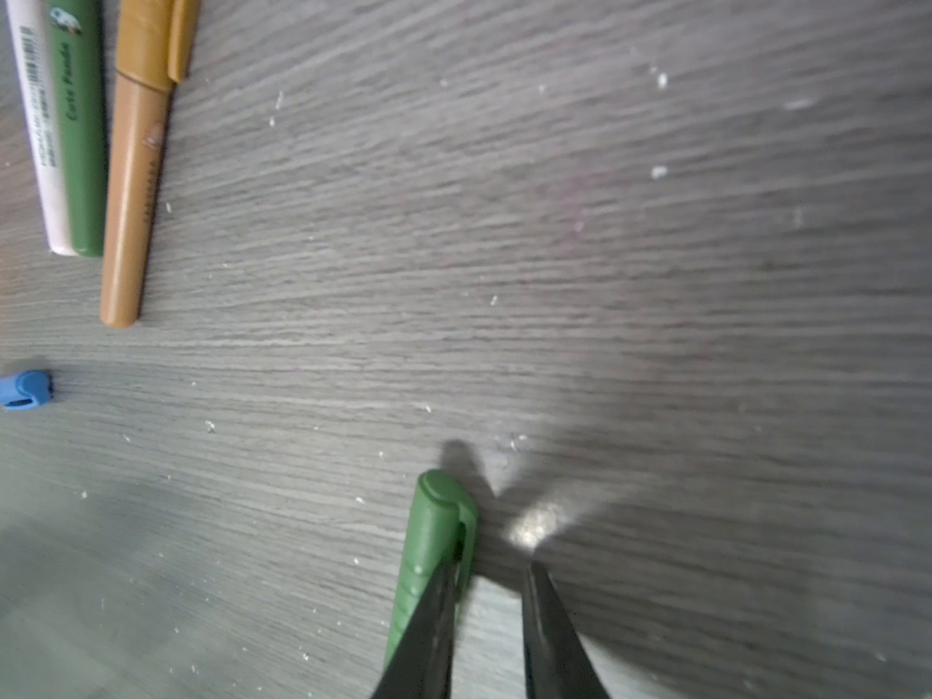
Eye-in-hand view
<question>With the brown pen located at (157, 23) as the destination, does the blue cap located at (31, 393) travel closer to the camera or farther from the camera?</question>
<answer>closer</answer>
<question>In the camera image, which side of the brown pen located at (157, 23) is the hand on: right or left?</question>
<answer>right</answer>
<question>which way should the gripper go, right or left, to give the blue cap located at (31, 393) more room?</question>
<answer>right</answer>
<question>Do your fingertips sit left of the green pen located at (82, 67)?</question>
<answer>no</answer>
